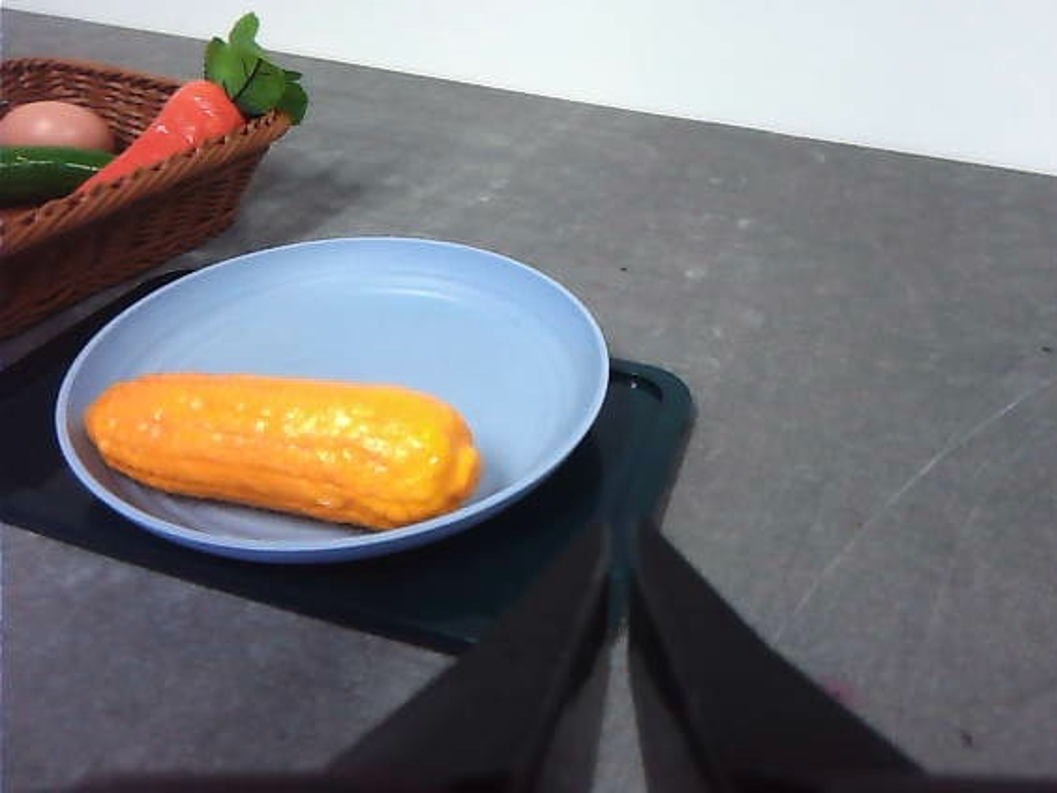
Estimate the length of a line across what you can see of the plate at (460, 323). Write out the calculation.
Actual size ≈ 19.1 cm
Edges: (58, 439), (607, 360)
Apparent size = √((607 - 58)² + (439 - 360)²) = 555 px
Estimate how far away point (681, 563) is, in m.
0.103
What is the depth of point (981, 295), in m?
0.480
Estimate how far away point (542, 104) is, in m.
0.721
